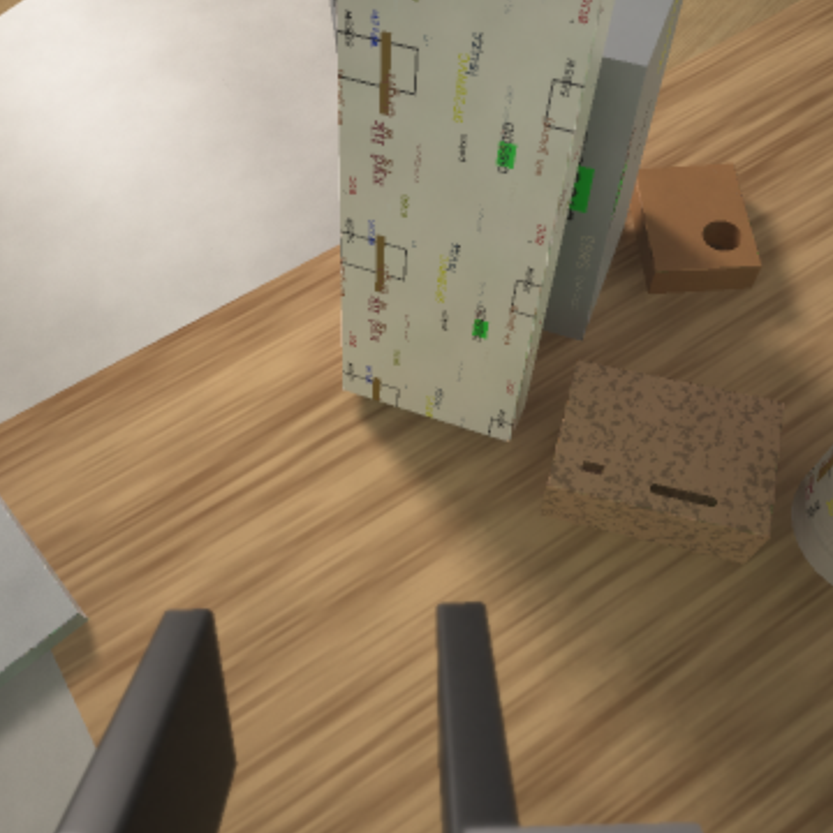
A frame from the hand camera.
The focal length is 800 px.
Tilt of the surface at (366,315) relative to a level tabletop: 73 degrees
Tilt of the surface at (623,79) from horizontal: 90 degrees
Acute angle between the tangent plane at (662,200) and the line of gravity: 90 degrees
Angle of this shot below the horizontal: 60 degrees
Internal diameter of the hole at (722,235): 1.8 centimeters
